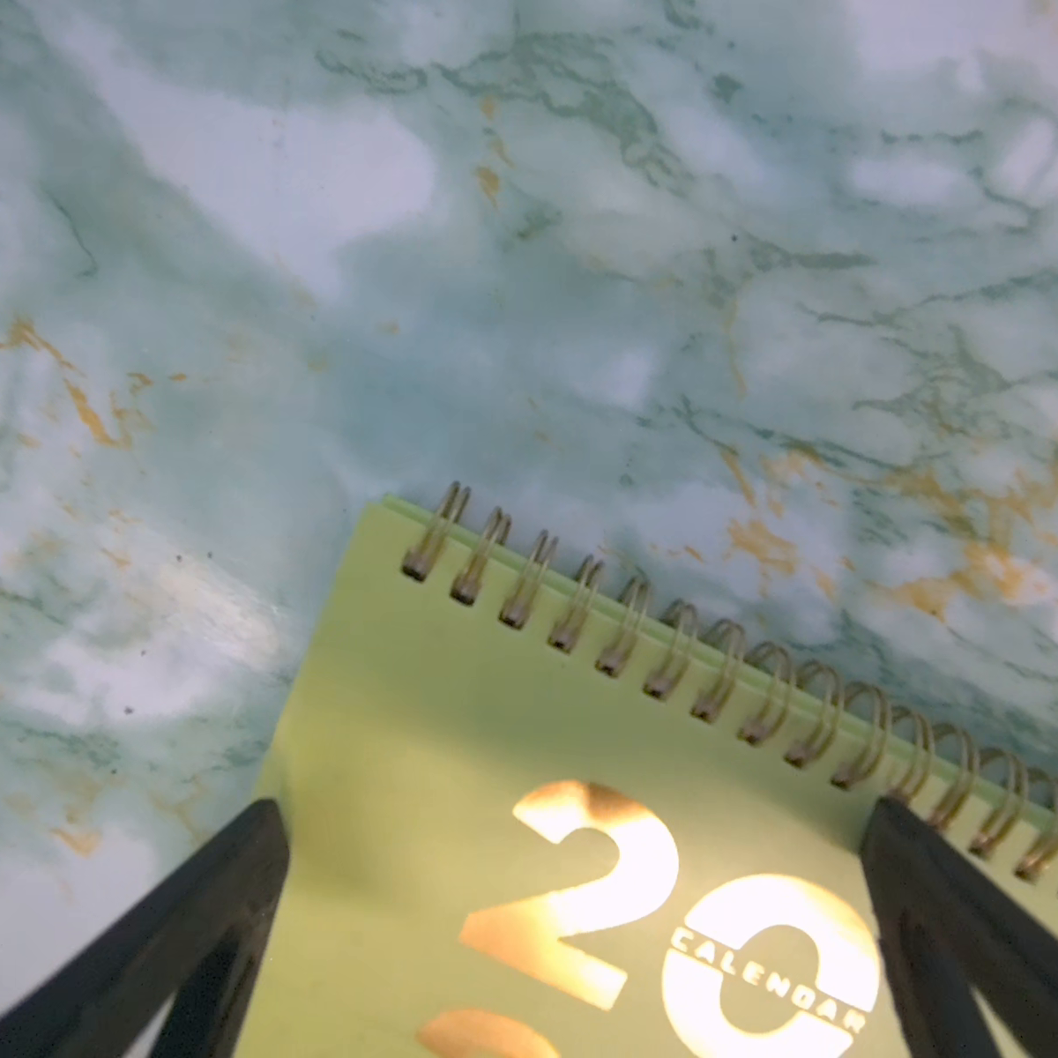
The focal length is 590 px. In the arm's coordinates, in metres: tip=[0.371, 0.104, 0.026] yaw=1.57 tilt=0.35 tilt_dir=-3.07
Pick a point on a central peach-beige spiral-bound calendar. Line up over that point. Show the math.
Central peach-beige spiral-bound calendar: at (577, 791)
Spot straight below the gripper: (563, 805)
Error right in the picture ≈ 0.002 m
Error up in the picture ≈ 0.002 m
Picture right, in the arm's axes = (cos(yaw), sin(yaw)) = (cos(1.57), sin(1.57)) = (0.001, 1.000)
Picture up, in the arm's axes = (-sin(yaw), cos(yaw)) = (-1.000, 0.001)
Move = error right × picture right + error up × picture up = 0.002 × (0.001, 1.000) + 0.002 × (-1.000, 0.001) = (-0.002, 0.002) m
New position = tip + move = (0.371, 0.104) + (-0.002, 0.002) = (0.369, 0.106) m
Length of the move = √((-0.002)² + 0.002²) = 0.003 m
Already lined up (within 0.02 m)? 0.003 < 0.02, so yes
